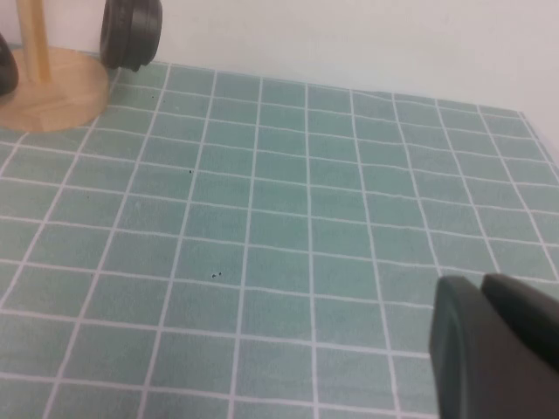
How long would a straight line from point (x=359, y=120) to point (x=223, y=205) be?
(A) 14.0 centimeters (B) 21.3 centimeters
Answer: B
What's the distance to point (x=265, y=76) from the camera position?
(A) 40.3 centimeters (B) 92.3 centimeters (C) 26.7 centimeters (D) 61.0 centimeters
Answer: D
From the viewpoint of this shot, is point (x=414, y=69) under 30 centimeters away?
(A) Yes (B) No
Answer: B
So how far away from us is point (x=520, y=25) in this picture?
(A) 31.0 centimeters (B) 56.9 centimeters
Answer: B
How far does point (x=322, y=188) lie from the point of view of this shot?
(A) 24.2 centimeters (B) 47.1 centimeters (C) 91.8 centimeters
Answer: B
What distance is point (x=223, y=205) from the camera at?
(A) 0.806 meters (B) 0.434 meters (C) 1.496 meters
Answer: B
